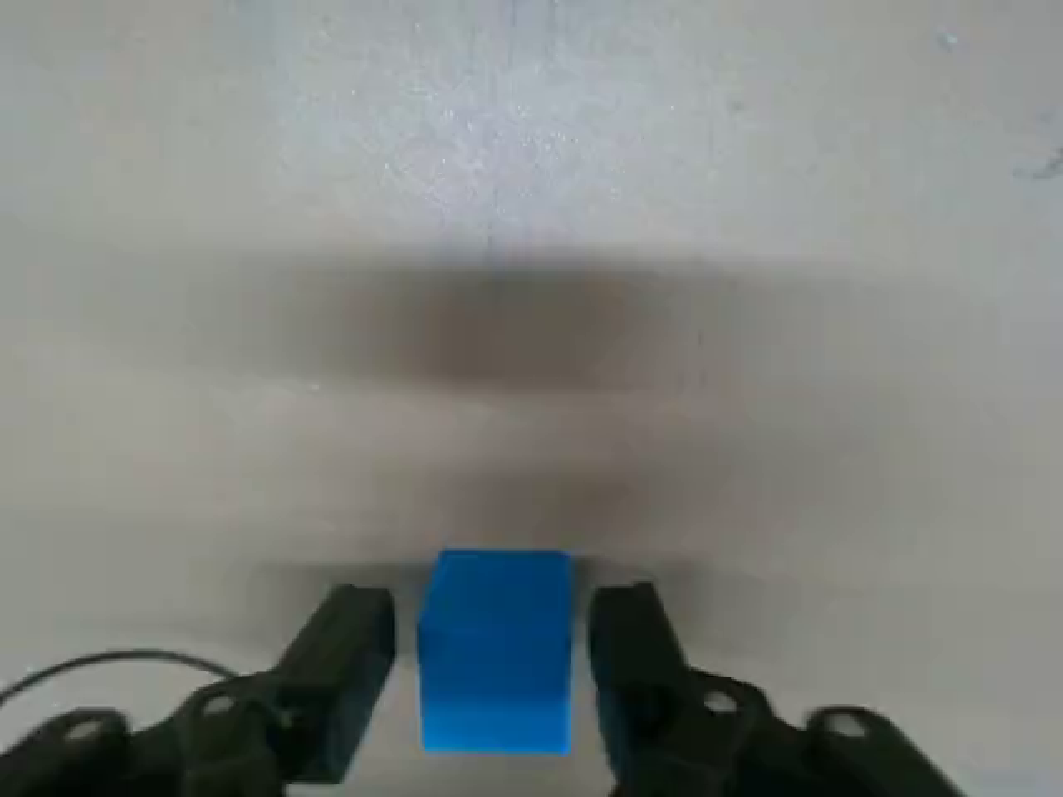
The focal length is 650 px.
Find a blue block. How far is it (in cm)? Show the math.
Location: (495, 615)
Edges: (494, 750), (496, 551)
Span in the image = √((496 - 494)² + (750 - 551)²) = 199 px
Real span ≈ 4.6 cm
Distance = focal length × real span / span in the image = 650 × 4.6 / 199 = 15.0 cm
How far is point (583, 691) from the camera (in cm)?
18.2
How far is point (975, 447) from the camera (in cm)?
16.2
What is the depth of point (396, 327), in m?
0.155
